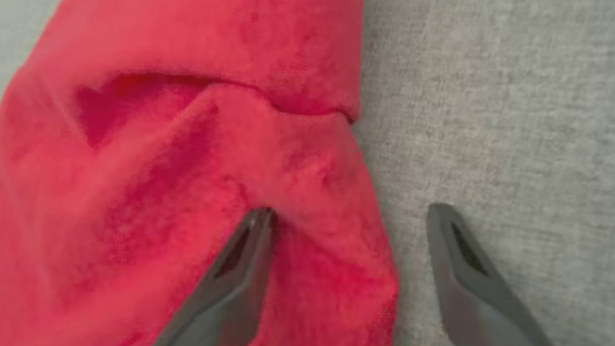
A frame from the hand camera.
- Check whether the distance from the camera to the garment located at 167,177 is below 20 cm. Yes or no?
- yes
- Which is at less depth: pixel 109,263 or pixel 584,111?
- Depth-wise, of pixel 109,263 and pixel 584,111, the nearer is pixel 584,111.
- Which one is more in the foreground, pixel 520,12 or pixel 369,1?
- Between pixel 369,1 and pixel 520,12, the nearer to the camera turns out to be pixel 520,12.
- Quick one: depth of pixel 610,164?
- From where the picture was taken, pixel 610,164 is about 8.1 cm away.
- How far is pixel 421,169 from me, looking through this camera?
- The range from the camera to pixel 421,169 is 10.3 cm.
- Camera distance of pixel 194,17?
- Along the camera's viewing axis, pixel 194,17 is 9.5 cm out.
